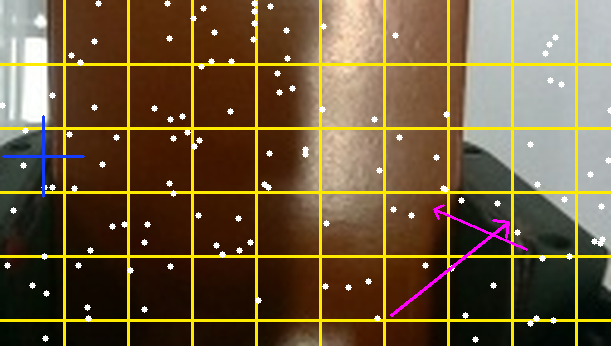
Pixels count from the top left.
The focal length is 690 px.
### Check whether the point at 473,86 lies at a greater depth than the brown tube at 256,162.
Yes.

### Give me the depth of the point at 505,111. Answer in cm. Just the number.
23.0

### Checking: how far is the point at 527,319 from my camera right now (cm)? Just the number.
8.0

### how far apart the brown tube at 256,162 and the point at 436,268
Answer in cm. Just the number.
2.7

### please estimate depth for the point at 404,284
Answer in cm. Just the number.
8.7

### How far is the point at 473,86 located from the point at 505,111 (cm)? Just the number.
1.2

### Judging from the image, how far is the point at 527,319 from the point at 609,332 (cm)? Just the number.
0.8

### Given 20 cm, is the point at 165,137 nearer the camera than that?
Yes.

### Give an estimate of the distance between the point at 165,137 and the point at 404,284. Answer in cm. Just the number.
3.4

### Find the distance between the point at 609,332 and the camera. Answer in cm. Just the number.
7.8

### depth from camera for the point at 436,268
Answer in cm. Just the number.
9.0

